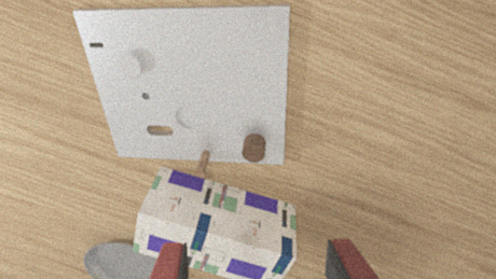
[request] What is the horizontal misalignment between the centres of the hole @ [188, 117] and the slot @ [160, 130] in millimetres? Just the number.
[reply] 42
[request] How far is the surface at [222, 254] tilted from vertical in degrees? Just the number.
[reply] 90
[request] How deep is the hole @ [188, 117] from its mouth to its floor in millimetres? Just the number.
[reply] 3
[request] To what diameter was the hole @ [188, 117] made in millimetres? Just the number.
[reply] 30
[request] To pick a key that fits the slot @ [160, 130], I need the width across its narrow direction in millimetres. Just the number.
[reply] 14
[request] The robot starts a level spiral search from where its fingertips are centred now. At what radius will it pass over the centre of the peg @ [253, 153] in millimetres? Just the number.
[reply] 102
